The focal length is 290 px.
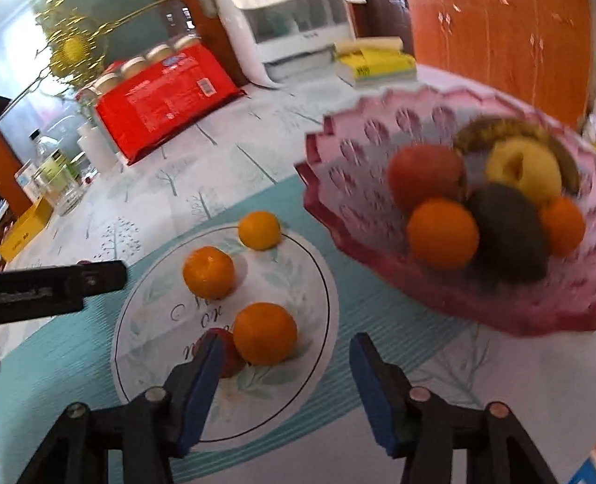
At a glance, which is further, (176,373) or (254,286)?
(254,286)

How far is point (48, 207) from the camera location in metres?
0.497

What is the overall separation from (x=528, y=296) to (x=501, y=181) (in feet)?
0.323

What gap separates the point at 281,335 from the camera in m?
0.153

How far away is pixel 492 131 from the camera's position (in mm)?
205

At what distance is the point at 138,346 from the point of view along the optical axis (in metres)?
0.200

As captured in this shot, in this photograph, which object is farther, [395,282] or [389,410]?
[395,282]

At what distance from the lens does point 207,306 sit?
0.213m

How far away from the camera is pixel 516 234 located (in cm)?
13.0

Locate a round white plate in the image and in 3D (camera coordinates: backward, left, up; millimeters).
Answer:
(146, 363), at (-188, 120, -95)

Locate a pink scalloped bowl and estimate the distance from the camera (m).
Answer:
(360, 195), 0.207 m

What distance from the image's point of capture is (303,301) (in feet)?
0.646

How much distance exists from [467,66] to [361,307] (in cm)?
206.0

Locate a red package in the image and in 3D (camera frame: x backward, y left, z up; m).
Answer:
(164, 102), at (-0.471, 0.257, 0.282)

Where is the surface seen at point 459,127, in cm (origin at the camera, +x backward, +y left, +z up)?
(-24.5, -16.8, 12.2)

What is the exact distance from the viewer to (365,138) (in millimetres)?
242

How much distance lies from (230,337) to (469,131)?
0.880 ft

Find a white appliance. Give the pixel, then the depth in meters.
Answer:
[290, 32], 0.472 meters

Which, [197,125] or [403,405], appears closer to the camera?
[403,405]

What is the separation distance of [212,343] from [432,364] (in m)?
0.126

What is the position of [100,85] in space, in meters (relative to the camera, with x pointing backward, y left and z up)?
(-0.401, 0.383, 0.322)

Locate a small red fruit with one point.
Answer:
[230, 354]
